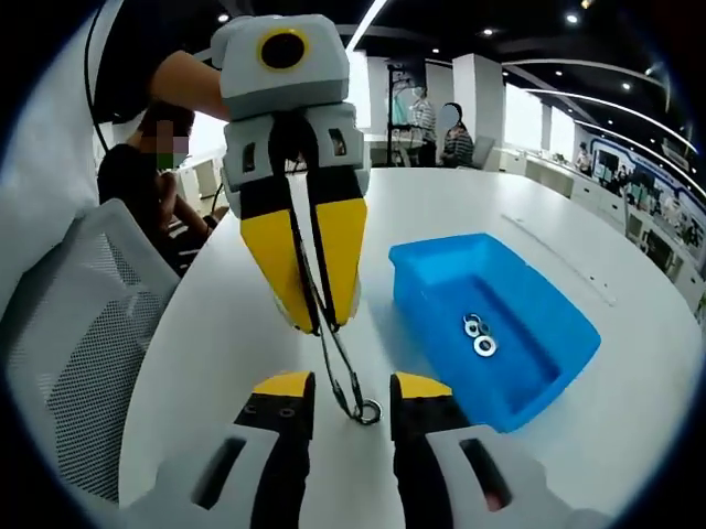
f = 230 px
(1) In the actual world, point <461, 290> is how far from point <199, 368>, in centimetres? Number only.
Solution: 26.0
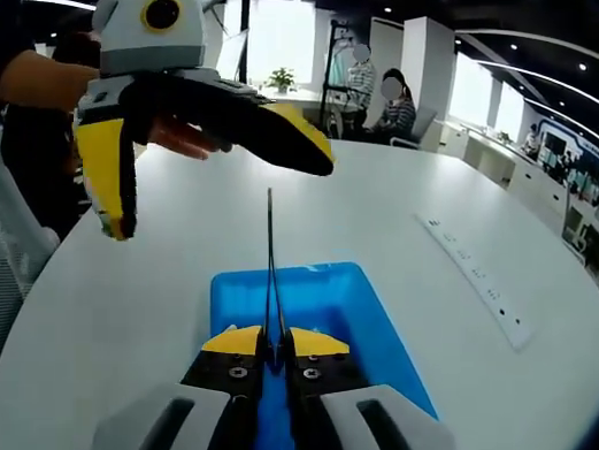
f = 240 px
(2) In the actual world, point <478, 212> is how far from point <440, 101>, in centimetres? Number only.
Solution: 420.3
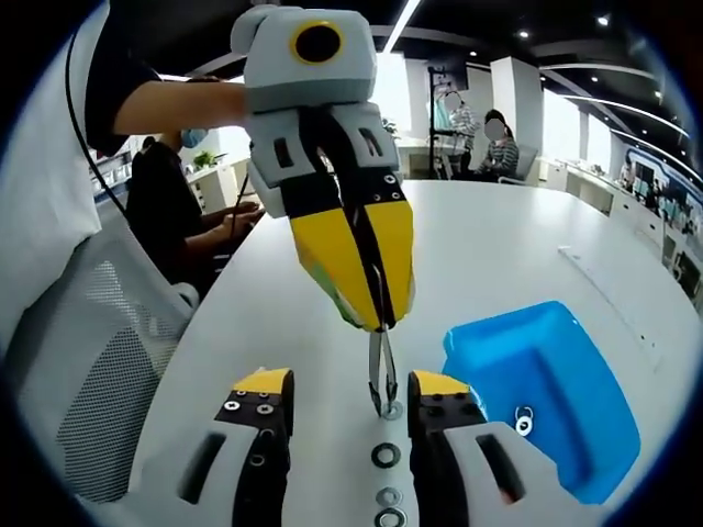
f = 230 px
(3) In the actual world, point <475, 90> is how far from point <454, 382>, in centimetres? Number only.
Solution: 489.5
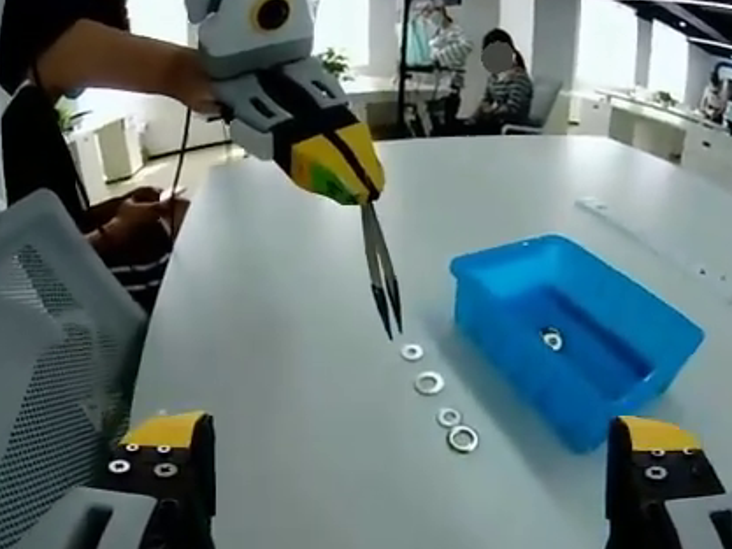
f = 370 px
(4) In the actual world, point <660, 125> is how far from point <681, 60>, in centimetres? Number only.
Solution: 383.7
